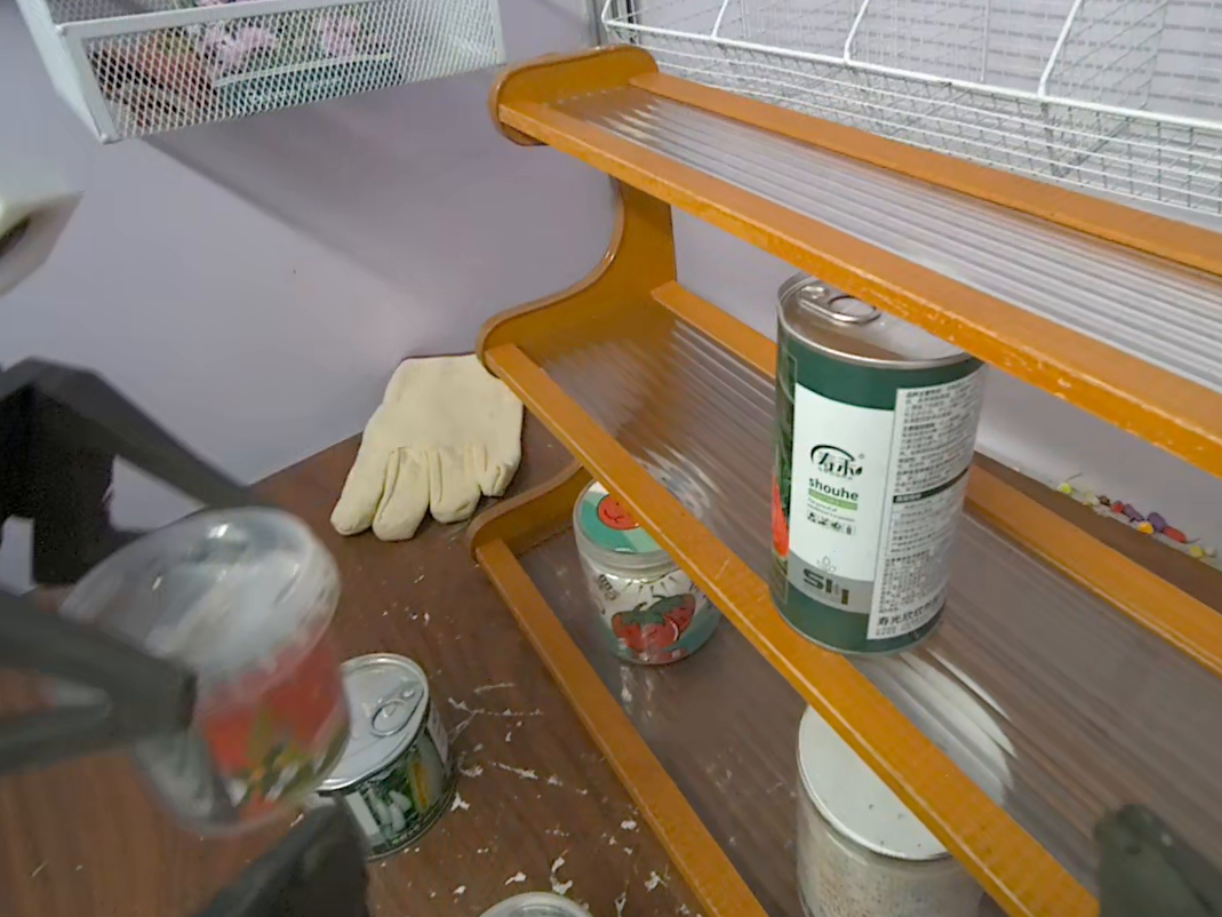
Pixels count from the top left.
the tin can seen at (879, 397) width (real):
65 mm.
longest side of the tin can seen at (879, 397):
121 mm.
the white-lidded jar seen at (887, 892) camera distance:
294 mm.
